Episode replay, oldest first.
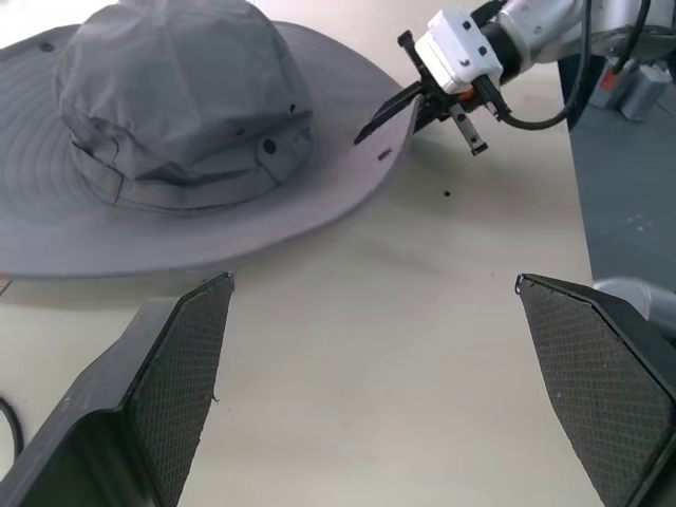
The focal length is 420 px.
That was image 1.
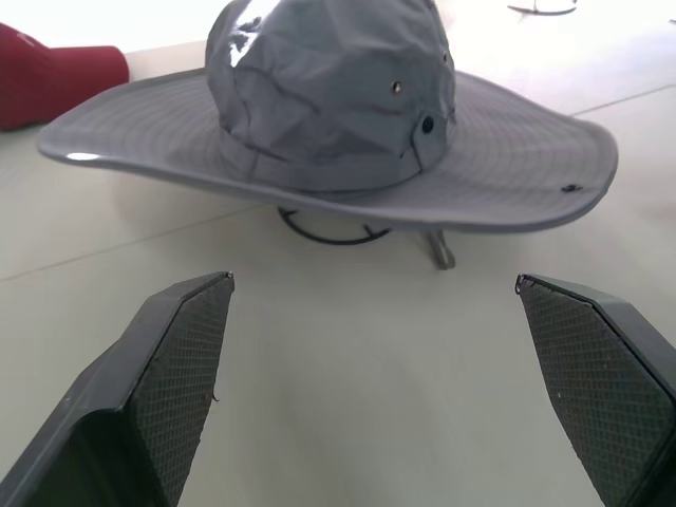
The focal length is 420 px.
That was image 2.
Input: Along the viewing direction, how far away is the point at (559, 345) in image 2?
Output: About 85mm.
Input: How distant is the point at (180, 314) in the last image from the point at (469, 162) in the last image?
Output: About 193mm.
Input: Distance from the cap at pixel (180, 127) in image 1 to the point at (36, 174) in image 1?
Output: About 106mm.
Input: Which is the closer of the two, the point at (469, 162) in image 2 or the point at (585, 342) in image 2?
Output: The point at (585, 342) in image 2.
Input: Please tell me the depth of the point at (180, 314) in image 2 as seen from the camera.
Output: About 72mm.
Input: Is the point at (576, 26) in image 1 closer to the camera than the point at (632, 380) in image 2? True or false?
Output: False.
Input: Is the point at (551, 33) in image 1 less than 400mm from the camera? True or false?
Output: True.
